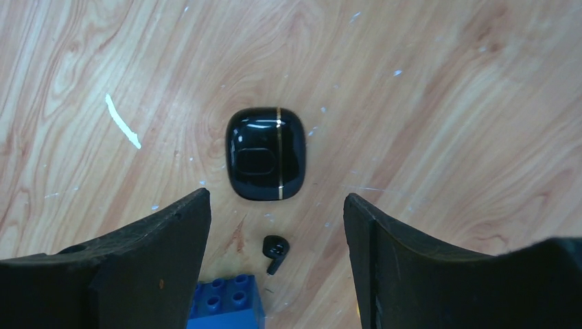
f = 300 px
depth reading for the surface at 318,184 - 188 mm
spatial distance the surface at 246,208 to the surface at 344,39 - 117 mm
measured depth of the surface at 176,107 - 168 mm
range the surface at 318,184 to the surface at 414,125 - 69 mm
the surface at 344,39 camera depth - 163 mm
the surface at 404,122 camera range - 179 mm
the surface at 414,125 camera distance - 180 mm
